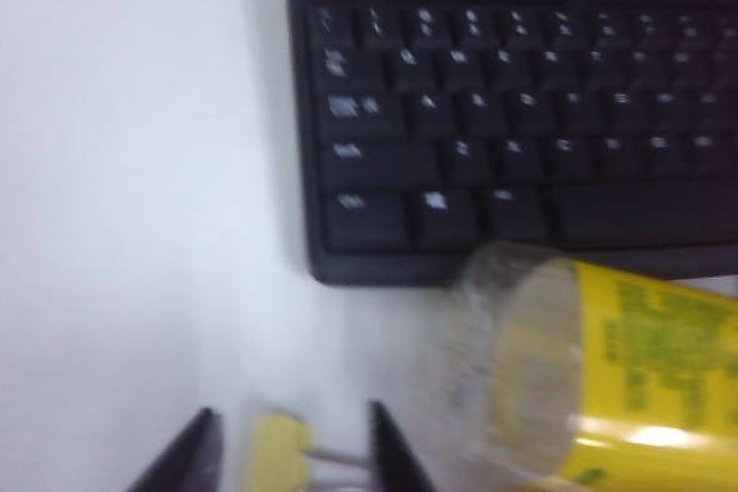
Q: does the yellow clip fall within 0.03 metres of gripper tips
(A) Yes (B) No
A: (B) No
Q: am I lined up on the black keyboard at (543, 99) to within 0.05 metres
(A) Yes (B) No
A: (B) No
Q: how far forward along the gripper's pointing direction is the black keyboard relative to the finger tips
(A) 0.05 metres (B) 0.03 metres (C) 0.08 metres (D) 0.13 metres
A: (D) 0.13 metres
